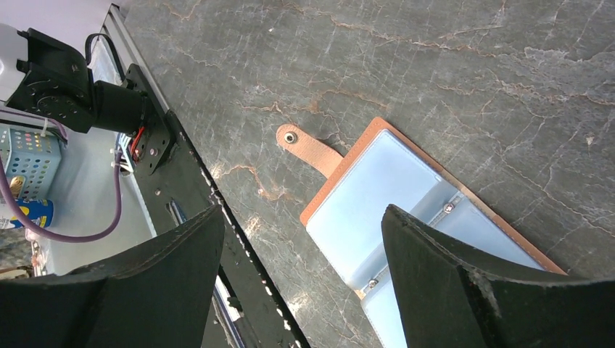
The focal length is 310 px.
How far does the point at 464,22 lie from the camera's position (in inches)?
7.87

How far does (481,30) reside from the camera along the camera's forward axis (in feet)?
0.634

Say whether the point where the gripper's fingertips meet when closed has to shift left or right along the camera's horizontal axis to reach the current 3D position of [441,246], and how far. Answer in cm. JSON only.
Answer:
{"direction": "right", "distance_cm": 4.2}

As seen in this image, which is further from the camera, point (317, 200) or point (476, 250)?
point (317, 200)

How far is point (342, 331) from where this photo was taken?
22.9cm

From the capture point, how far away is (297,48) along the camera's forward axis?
0.287m

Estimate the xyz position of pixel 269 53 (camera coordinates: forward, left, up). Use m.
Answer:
(0.310, 0.036, 0.121)

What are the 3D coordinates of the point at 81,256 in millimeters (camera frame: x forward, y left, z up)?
(549, 396, -144)

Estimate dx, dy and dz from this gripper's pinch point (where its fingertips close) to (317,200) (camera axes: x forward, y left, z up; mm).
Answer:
(99, -11, -3)

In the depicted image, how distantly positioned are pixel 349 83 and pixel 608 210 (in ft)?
0.570

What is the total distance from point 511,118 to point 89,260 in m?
0.618

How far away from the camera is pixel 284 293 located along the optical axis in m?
0.266

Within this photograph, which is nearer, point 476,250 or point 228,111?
point 476,250

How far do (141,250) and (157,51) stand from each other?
18.15 inches

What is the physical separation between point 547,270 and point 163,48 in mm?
499

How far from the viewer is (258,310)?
0.282 m

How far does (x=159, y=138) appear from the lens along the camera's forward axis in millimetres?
408

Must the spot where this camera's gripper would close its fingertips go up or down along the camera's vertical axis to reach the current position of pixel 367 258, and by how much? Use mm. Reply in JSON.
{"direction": "down", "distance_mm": 39}

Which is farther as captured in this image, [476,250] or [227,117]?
[227,117]

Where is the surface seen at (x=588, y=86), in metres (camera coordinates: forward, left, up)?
(0.160, -0.145, 0.045)

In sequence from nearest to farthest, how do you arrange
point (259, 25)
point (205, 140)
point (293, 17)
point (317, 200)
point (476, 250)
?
point (476, 250) < point (317, 200) < point (293, 17) < point (259, 25) < point (205, 140)

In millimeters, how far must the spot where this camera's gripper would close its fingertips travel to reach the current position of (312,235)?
92

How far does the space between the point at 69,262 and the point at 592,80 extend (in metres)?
0.751

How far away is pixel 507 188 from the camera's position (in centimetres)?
17.6

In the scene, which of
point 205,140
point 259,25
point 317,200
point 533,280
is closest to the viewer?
point 533,280

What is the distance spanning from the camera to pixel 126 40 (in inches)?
21.21

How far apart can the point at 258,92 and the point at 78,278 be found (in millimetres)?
271
